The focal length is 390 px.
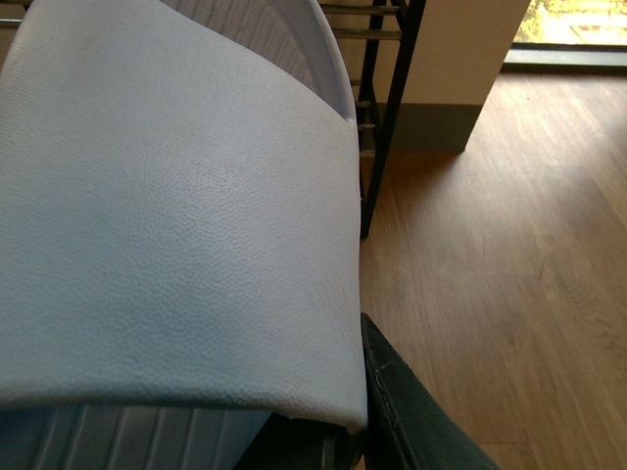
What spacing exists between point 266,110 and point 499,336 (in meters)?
0.64

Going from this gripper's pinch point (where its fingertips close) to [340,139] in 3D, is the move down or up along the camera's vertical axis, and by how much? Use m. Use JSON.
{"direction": "up", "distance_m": 0.045}

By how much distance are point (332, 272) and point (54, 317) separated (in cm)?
4.4

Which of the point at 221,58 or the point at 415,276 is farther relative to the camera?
the point at 415,276

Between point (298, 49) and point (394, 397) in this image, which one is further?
point (298, 49)

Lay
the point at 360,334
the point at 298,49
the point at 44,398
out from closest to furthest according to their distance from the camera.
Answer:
the point at 44,398
the point at 360,334
the point at 298,49

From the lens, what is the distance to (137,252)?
0.184 ft

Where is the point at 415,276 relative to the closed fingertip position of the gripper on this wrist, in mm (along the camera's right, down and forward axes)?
(164, 40, 559)

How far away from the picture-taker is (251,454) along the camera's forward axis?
0.05 metres

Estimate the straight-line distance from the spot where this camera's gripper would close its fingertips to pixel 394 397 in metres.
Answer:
0.03

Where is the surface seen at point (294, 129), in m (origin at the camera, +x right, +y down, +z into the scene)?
(-0.004, -0.021, 0.074)

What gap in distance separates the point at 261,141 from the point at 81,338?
0.04m

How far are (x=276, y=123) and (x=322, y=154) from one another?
0.01 metres

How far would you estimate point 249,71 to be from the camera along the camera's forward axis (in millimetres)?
73

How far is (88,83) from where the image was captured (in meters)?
0.06

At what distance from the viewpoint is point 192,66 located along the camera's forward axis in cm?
6.9

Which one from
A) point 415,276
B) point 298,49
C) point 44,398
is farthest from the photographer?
point 415,276

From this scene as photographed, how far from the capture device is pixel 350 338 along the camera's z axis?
2.84 inches

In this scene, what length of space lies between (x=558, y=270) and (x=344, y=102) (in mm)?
739

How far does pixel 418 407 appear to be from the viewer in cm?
6.6

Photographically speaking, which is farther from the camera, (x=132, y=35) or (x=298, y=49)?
(x=298, y=49)

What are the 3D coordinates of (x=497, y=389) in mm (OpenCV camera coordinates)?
(265, 216, 559)

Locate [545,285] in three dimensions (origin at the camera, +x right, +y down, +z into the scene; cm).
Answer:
(40.1, 7.9, 67.1)

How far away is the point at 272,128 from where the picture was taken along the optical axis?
0.07 m

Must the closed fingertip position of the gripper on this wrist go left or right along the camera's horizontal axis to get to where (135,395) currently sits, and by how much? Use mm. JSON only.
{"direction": "left", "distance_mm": 33}

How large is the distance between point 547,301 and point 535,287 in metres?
0.03

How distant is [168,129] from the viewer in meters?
0.06
